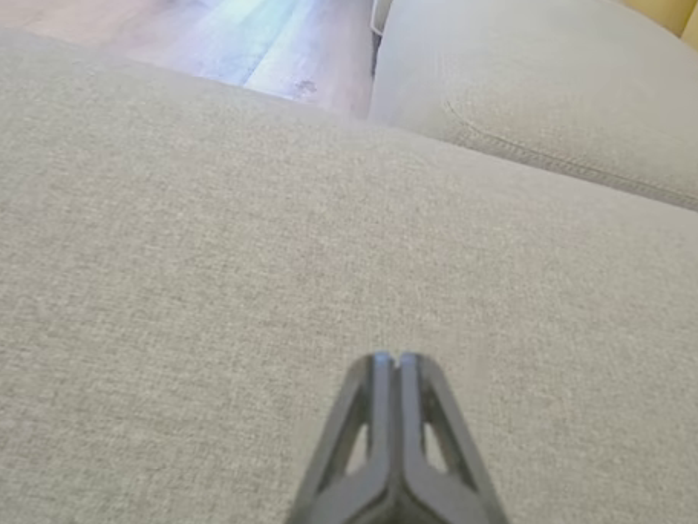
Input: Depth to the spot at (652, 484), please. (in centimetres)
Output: Somewhere near 22.9 centimetres.
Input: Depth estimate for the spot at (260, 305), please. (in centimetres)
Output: That's 25.6 centimetres.
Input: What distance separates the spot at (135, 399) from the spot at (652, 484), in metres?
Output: That's roughly 0.161 metres.
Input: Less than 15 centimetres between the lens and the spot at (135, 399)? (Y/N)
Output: N
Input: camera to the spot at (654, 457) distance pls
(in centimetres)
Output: It's about 23.9 centimetres away.
